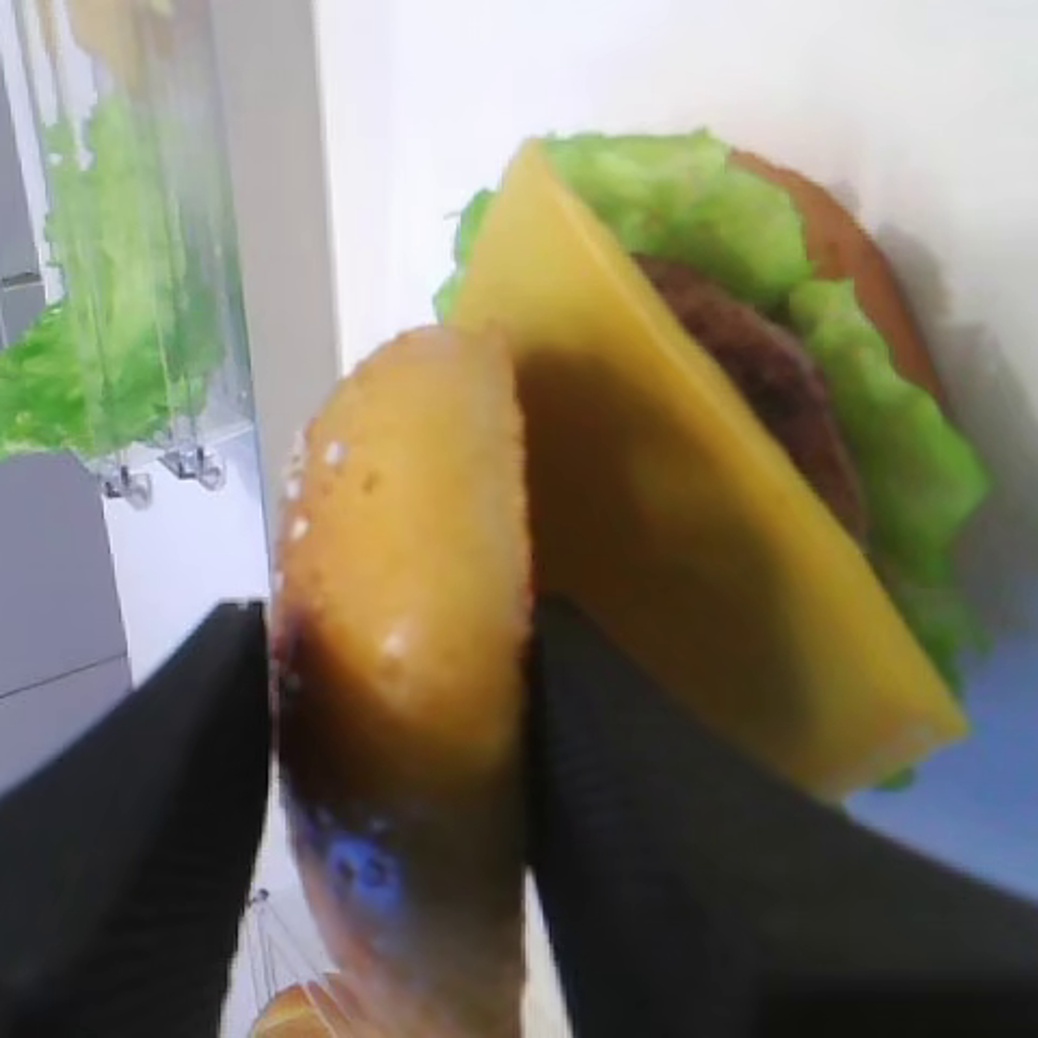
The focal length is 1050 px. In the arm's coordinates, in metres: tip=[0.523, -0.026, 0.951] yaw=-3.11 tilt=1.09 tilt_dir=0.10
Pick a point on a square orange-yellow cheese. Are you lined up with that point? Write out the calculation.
Square orange-yellow cheese: pixel (677, 541)
Spot straight below the gripper: (688, 612)
Offset right in the picture ~ -0.003 m
Offset up in the picture ~ 0.009 m
Picture right, in the arm's axes = (cos(yaw), sin(yaw)) = (cos(-3.11), sin(-3.11)) = (-1.000, -0.032)
Picture up, in the arm's axes = (-sin(yaw), cos(yaw)) = (0.032, -1.000)
Move = offset right * picture right + offset up * picture up = -0.003 * (-1.000, -0.032) + 0.009 * (0.032, -1.000) = (0.003, -0.009) m
Target = tip + move = (0.523, -0.026) + (0.003, -0.009) = (0.526, -0.035) m
Distance to move = sqrt(0.003**2 + (-0.009)**2) = 0.009 m
Lined up (within 0.02 m)? 0.009 < 0.02, so yes
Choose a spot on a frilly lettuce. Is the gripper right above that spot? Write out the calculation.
Frilly lettuce: pixel (894, 431)
Spot straight below the gripper: (688, 612)
Offset right in the picture ~ 0.006 m
Offset up in the picture ~ 0.023 m
Picture right, in the arm's axes = (cos(yaw), sin(yaw)) = (cos(-3.11), sin(-3.11)) = (-1.000, -0.032)
Picture up, in the arm's axes = (-sin(yaw), cos(yaw)) = (0.032, -1.000)
Move = offset right * picture right + offset up * picture up = 0.006 * (-1.000, -0.032) + 0.023 * (0.032, -1.000) = (-0.005, -0.023) m
Target = tip + move = (0.523, -0.026) + (-0.005, -0.023) = (0.518, -0.049) m
Distance to move = sqrt((-0.005)**2 + (-0.023)**2) = 0.024 m
Lined up (within 0.02 m)? 0.024 >= 0.02, so no
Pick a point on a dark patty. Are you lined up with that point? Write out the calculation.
Dark patty: pixel (753, 368)
Spot straight below the gripper: (688, 612)
Offset right in the picture ~ -0.004 m
Offset up in the picture ~ 0.031 m
Picture right, in the arm's axes = (cos(yaw), sin(yaw)) = (cos(-3.11), sin(-3.11)) = (-1.000, -0.032)
Picture up, in the arm's axes = (-sin(yaw), cos(yaw)) = (0.032, -1.000)
Move = offset right * picture right + offset up * picture up = -0.004 * (-1.000, -0.032) + 0.031 * (0.032, -1.000) = (0.005, -0.031) m
Target = tip + move = (0.523, -0.026) + (0.005, -0.031) = (0.528, -0.057) m
Distance to move = sqrt(0.005**2 + (-0.031)**2) = 0.031 m
Lined up (within 0.02 m)? 0.031 >= 0.02, so no
